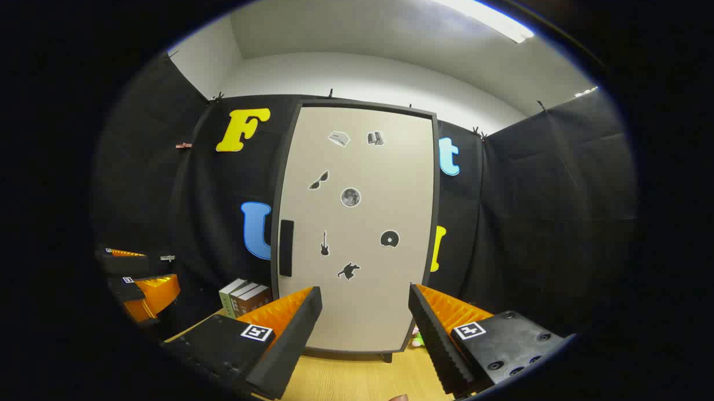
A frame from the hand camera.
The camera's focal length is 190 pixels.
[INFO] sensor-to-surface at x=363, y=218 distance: 0.417 m.
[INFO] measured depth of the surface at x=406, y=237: 0.413 m.
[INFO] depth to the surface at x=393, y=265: 0.406 m.
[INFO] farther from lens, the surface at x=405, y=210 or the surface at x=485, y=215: The surface at x=485, y=215.
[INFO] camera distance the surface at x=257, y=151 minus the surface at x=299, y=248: 0.447 m.
